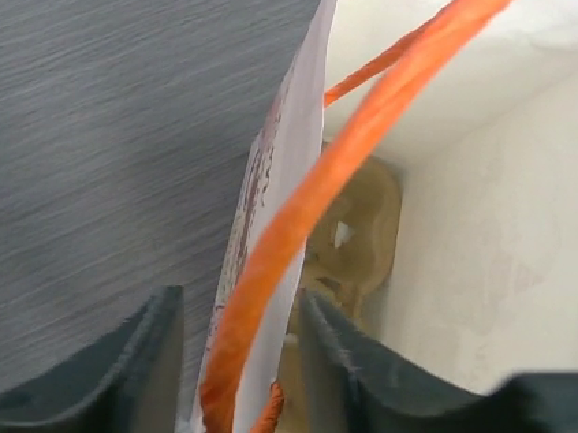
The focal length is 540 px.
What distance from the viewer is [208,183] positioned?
40.1 cm

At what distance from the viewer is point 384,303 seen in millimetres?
374

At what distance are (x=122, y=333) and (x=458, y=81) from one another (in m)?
0.21

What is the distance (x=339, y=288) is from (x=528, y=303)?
156 mm

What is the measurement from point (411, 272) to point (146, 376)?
27.7cm

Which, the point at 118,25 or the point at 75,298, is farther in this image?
the point at 118,25

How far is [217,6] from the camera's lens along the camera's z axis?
1.398 ft

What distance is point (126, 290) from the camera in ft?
1.23

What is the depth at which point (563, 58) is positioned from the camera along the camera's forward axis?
218mm

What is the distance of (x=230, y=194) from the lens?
0.40m

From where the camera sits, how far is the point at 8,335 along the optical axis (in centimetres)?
34.9

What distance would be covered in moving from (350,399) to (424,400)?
10mm

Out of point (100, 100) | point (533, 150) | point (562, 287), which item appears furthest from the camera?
point (100, 100)

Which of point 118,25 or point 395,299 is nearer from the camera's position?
point 395,299

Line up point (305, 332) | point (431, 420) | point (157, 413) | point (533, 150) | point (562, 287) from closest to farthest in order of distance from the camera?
point (431, 420) < point (157, 413) < point (305, 332) < point (562, 287) < point (533, 150)

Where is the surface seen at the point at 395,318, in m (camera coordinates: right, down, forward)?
(0.069, 0.067, 0.354)

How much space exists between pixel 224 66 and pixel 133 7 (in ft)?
0.27

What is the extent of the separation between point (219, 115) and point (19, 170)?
151mm

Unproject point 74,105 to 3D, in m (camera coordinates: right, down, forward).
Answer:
(-0.158, -0.081, 0.386)

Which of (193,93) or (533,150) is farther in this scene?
(193,93)

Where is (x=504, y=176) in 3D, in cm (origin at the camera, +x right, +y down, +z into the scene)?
(10.3, -1.9, 26.6)

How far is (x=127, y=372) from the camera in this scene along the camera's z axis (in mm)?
85

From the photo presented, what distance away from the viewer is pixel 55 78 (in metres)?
0.39
